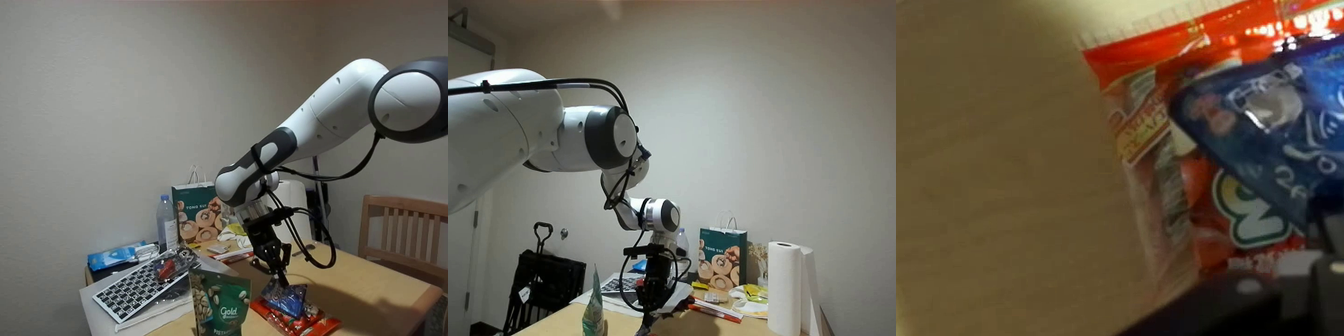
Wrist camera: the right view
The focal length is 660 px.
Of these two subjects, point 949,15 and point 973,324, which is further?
point 949,15

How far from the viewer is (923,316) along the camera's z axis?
1.092 feet

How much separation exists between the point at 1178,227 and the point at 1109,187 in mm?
61

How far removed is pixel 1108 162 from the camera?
308 millimetres

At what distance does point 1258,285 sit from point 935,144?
0.849ft

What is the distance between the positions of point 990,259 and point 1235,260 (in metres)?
0.138

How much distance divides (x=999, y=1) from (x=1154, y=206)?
0.494 ft

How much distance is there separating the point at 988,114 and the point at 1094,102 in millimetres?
57

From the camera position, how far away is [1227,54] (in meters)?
0.262

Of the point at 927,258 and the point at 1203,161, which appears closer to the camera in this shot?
the point at 1203,161

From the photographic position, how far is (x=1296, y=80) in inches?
6.47

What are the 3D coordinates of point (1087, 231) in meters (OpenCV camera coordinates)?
(-0.014, 0.029, 0.306)

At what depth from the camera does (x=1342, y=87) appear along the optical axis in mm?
162

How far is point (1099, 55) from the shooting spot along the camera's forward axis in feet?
0.975

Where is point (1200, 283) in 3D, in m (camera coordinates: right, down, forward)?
(0.015, 0.022, 0.122)

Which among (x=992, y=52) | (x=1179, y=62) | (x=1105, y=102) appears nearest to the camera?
(x=1179, y=62)

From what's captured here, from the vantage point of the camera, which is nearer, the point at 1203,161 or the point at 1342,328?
the point at 1342,328

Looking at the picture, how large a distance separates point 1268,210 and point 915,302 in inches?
7.56

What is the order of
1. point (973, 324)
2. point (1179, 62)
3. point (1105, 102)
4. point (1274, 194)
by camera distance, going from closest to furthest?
point (1274, 194) → point (1179, 62) → point (1105, 102) → point (973, 324)

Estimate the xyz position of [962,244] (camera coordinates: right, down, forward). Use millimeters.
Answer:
(-73, 37, 331)

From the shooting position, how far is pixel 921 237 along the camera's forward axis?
34.1 centimetres

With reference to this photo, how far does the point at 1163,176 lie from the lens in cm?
26.1

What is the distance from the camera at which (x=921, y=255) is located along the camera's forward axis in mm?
339
